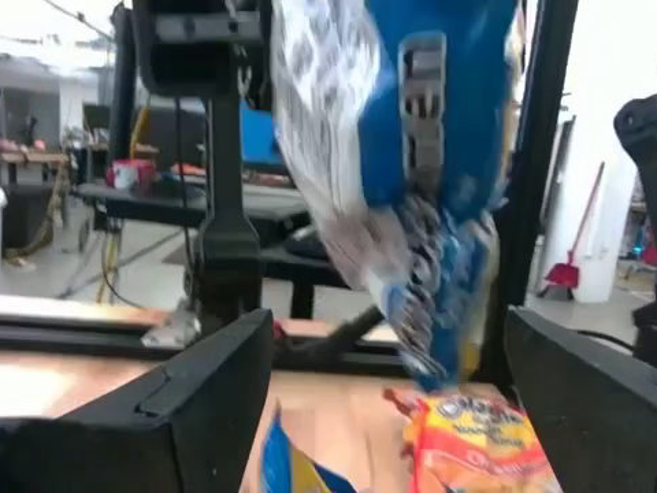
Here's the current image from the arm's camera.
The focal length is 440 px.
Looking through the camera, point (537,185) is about 498 mm away.
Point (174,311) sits 643 mm from the camera.
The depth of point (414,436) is 368 mm.
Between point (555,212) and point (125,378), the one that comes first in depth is point (125,378).
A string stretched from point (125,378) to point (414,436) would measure 324 mm.
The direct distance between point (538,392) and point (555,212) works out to 4091 mm.
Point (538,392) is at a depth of 88 mm.
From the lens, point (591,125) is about 3536 mm away.
